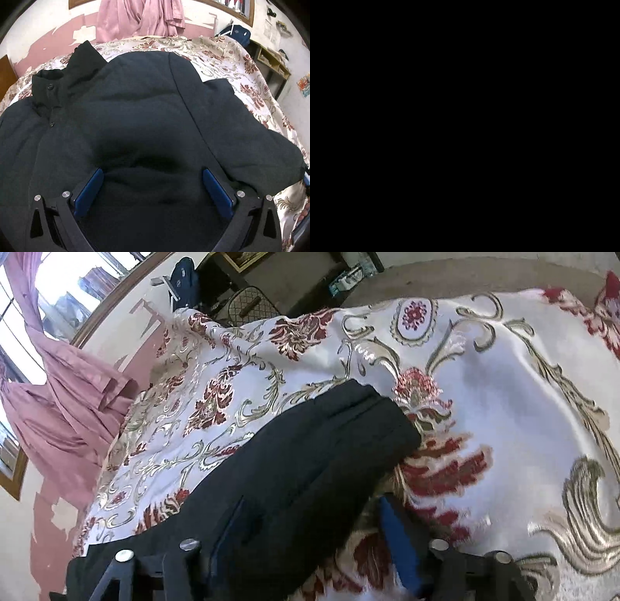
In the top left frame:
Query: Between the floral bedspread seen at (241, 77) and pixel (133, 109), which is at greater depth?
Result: floral bedspread seen at (241, 77)
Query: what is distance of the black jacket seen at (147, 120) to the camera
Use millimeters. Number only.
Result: 124
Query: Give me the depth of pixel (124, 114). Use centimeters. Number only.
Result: 13.0
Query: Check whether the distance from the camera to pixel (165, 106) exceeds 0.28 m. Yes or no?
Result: no
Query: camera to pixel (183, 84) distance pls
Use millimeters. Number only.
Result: 152
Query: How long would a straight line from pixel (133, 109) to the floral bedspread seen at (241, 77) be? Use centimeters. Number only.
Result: 64.0
